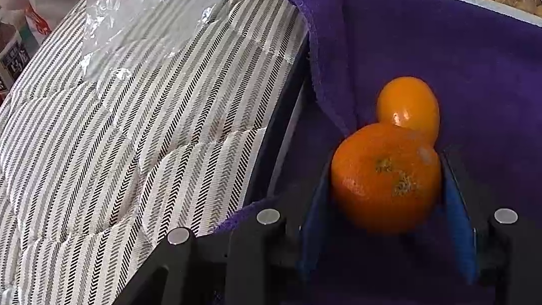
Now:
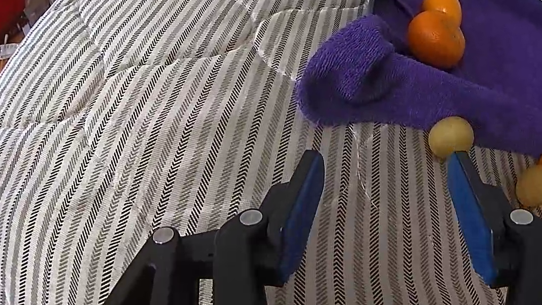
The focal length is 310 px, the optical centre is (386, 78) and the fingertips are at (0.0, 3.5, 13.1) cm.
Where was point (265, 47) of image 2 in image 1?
[149, 219]
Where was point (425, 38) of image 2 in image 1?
[349, 194]
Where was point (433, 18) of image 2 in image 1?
[361, 153]
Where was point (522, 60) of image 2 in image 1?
[537, 142]
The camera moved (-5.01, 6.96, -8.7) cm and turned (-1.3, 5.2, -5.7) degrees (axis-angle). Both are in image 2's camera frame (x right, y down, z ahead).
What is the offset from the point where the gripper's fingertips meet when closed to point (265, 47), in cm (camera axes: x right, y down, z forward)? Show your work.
Same point in image 1: (149, 219)
Lens distortion: too large to triangulate
Estimated depth ≈ 17.7 cm
Right of the camera ≈ -7.3 cm
Down from the camera ≈ -1.9 cm
From the fingertips = (right, down, depth) − fingertips = (-7.3, -1.9, 17.7) − (0.0, 3.5, 13.1) = (-7.3, -5.4, 4.6) cm
Between the fingers? no
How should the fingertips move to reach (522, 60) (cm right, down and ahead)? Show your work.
Same point in image 1: (537, 142)
Lens distortion: too large to triangulate
Estimated depth ≈ 27.5 cm
Right of the camera ≈ 13.0 cm
Down from the camera ≈ -1.7 cm
From the fingertips = (right, down, depth) − fingertips = (13.0, -1.7, 27.5) − (0.0, 3.5, 13.1) = (13.0, -5.2, 14.4) cm
Between the fingers? no
